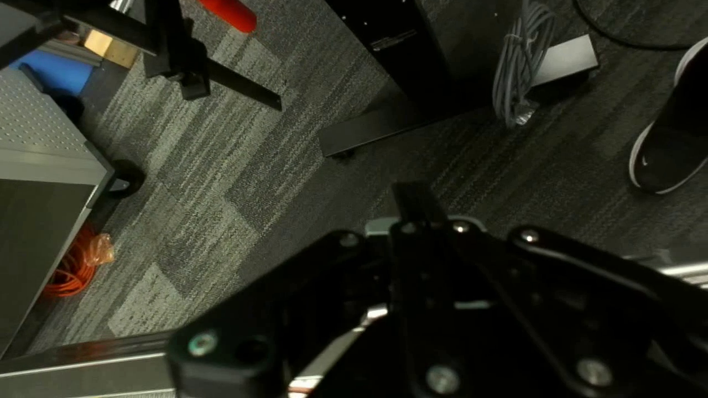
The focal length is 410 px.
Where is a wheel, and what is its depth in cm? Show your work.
Location: (129, 179)
Edge pixels: (123, 198), (130, 160)
Size in pixels = √((130 - 123)² + (198 - 160)²) = 39 px
Real size ≈ 12.7 cm
Distance = focal length · real size / size in pixels = 410 · 12.7 / 39 = 133.5 cm
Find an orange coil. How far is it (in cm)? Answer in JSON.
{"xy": [72, 277], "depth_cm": 137.9}
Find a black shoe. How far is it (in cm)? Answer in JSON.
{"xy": [669, 127], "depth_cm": 82.7}
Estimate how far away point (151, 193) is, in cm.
132.5
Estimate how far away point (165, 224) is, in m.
1.295
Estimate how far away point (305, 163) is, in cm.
113.4
